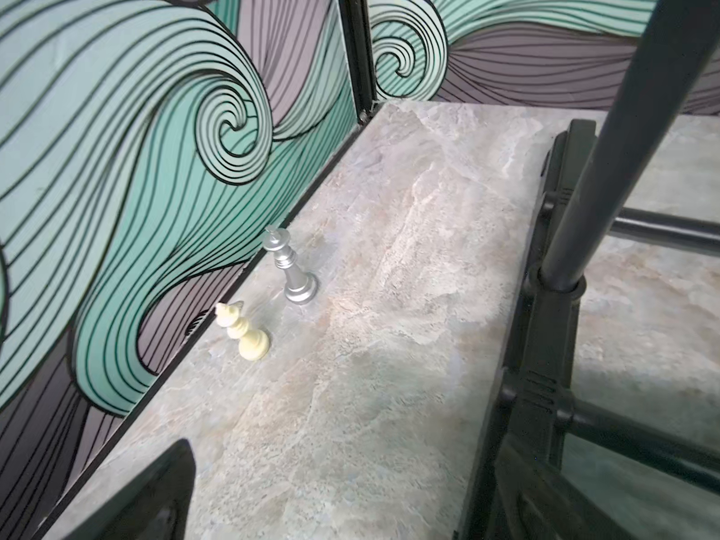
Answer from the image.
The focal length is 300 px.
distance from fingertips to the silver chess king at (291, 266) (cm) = 18.2
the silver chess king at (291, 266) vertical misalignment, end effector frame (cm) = 2.4 down
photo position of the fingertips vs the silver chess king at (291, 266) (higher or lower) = lower
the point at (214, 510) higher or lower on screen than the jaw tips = lower
